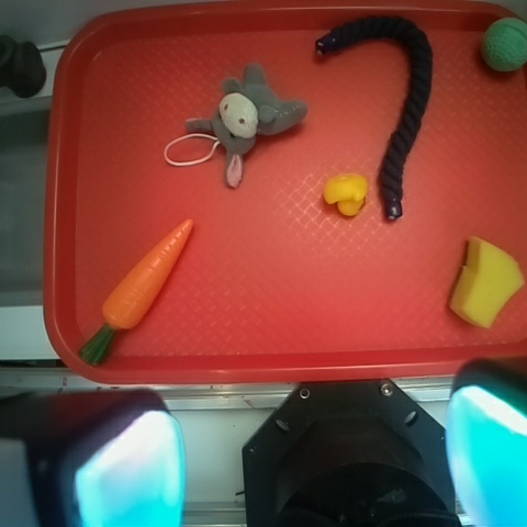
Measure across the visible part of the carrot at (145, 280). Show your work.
Real size ≈ 12.9 cm
Endpoints: (85, 361), (190, 220)
Size in pixels = √((190 - 85)² + (361 - 220)²) = 176 px
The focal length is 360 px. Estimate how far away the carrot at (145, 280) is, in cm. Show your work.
Distance = focal length × real size / size in pixels = 360 × 12.9 / 176 = 26.4 cm
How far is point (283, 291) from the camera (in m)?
0.282
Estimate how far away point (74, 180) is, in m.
0.284
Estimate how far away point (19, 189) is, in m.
0.287
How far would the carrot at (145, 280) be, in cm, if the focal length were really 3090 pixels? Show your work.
Distance = focal length × real size / size in pixels = 3090 × 12.9 / 176 = 226.5 cm
